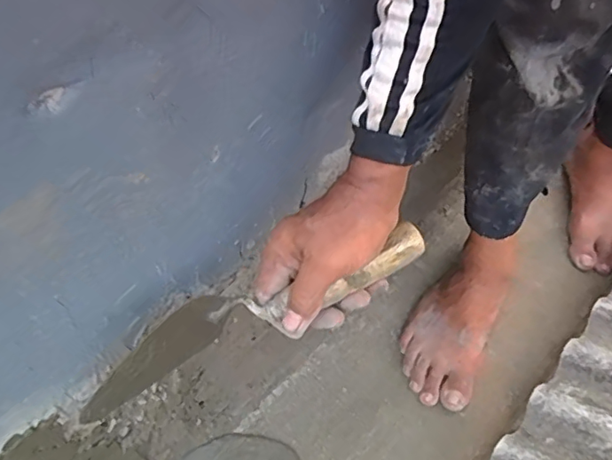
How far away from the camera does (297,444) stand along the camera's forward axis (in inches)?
25.70

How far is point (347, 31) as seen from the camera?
17.45 inches

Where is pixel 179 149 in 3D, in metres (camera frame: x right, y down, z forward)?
(-0.090, -0.057, 0.375)

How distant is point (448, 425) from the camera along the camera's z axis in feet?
2.180

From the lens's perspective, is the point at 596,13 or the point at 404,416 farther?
the point at 404,416

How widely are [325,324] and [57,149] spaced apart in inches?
9.24

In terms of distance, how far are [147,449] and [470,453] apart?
37.8cm

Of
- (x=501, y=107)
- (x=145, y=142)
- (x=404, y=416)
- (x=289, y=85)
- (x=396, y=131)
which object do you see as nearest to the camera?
(x=145, y=142)

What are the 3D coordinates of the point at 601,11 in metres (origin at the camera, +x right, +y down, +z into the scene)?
(0.257, -0.189, 0.460)

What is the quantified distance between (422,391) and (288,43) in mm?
473

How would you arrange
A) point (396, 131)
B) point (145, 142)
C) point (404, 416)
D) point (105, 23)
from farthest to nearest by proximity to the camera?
point (404, 416)
point (396, 131)
point (145, 142)
point (105, 23)

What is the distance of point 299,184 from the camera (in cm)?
54.6

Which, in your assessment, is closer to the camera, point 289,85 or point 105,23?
point 105,23

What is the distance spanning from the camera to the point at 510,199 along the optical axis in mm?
619

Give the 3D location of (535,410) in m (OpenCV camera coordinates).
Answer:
(0.251, 0.198, 0.579)

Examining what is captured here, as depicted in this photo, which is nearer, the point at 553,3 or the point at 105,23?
the point at 105,23

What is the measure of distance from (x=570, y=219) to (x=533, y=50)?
428mm

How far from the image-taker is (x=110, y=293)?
0.418m

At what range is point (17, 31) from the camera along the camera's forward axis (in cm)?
24.2

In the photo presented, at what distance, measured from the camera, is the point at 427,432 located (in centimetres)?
66.0

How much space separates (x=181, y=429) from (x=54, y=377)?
0.219 metres

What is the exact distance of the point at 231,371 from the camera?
24.75 inches

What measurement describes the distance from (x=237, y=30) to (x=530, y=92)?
1.004 ft
